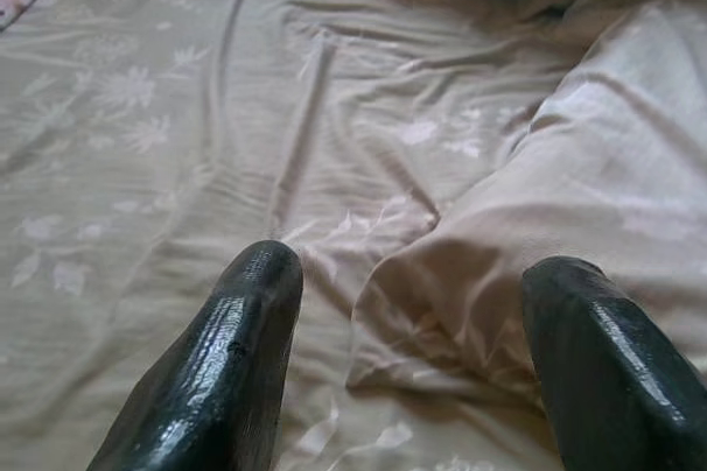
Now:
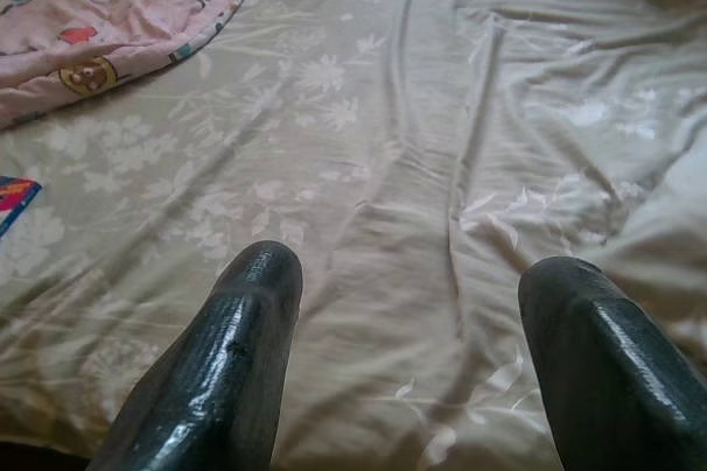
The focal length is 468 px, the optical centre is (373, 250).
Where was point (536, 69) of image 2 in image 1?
[366, 86]
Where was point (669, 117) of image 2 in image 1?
[492, 135]
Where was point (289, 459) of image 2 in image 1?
out of view
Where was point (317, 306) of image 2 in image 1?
[91, 372]
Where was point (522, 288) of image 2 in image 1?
on the gripper
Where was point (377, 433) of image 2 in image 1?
out of view
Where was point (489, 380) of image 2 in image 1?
[300, 443]
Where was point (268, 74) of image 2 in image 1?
[60, 86]
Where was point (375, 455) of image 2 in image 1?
out of view
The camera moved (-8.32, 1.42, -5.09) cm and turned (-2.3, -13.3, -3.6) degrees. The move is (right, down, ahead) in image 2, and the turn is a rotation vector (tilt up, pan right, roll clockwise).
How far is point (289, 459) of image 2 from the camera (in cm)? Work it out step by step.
Same point in image 1: out of view, so can't triangulate
Estimated depth ≈ 41.0 cm
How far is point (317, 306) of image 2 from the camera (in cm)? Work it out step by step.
Same point in image 1: (91, 372)
Lens distortion: small
Corrected for the turn = (91, 372) rotated by (2.3, 13.3, 3.6) degrees = (219, 328)
Parallax in x = 219 − 317 = -98 px
Pixels from centre = 219 − 373 = -154 px
Depth = (focal length × move right − pixels from centre × move ahead) / parallax = (468 × (-8.32) − (-154) × (-5.09)) / (-98) = (-3893.76 − 783.86) / (-98) = -4677.62 / (-98) = 47.7 cm
